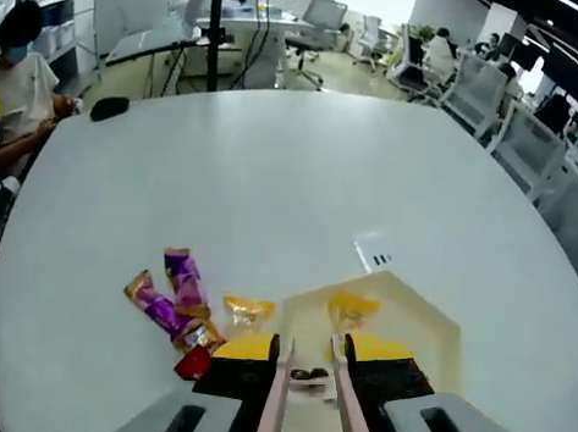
1. Who's closer to the camera, the cream container @ (419, 333) or the white table @ (260, 193)?
The cream container is closer.
2. What is the distance between the camera and the yellow packet @ (348, 309)?
I'd estimate 24.3cm.
3. the camera and point (330, 137) less than 92cm apart? Yes or no?
yes
4. For my depth test, please say which of point (263, 70) and point (406, 112) is the farther object.
Farther: point (263, 70)
5. What's the straight distance from point (205, 359) over to the yellow packet @ (348, 309)?
Just about 14.7cm.
6. What's the depth of point (292, 416) in this frame?
Roughly 17.6cm.
7. Looking at this photo, what's the depth of point (419, 142)?
The camera is 53.7cm from point (419, 142).
8. Looking at this photo, what's the depth of point (205, 359)?
It's roughly 19.8cm from the lens.
